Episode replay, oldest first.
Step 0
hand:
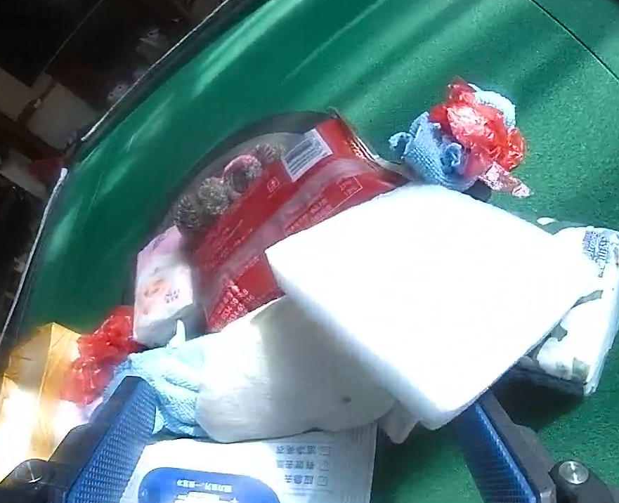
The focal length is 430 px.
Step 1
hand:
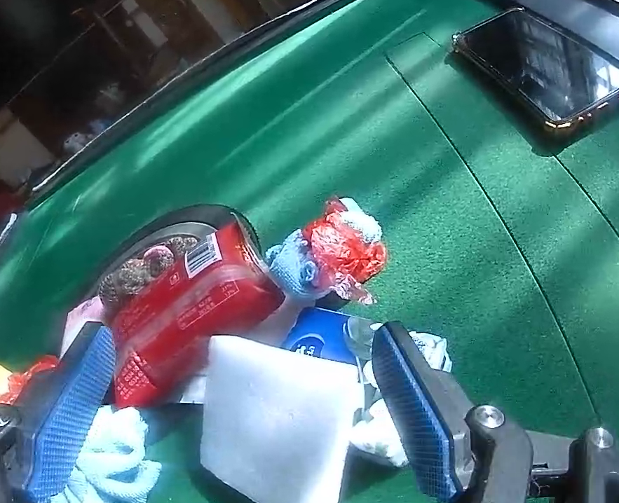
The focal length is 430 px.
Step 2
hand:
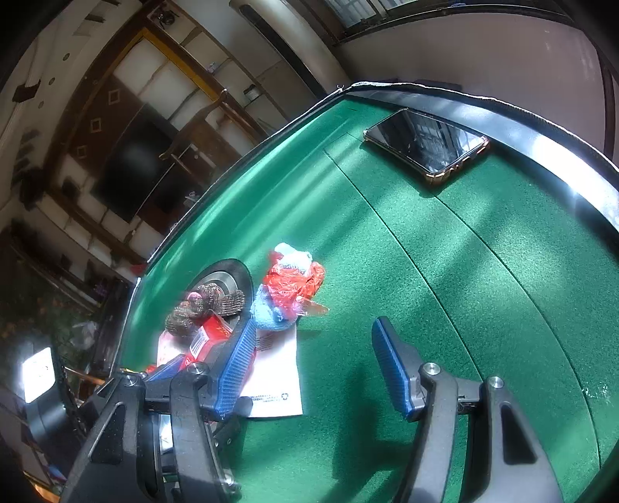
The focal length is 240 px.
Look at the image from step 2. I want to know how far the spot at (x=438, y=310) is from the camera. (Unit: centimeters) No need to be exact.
approximately 12 centimeters

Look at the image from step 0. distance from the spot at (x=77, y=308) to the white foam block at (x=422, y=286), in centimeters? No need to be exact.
approximately 38 centimeters

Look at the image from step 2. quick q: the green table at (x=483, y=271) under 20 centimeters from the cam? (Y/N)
Y

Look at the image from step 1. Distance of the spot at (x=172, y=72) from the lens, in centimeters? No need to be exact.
approximately 203 centimeters

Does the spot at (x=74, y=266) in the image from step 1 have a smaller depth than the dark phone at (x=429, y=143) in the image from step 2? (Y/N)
N

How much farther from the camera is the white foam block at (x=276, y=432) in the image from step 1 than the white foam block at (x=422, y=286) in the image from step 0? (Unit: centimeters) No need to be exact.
5 centimeters

